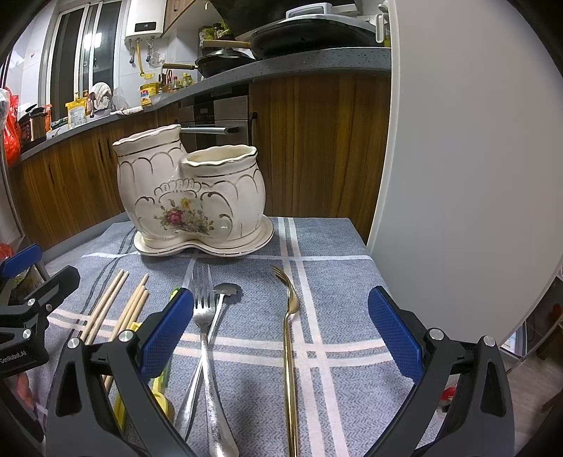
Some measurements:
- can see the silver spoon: true
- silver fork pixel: x=204, y=316
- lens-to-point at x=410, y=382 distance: 4.6 inches
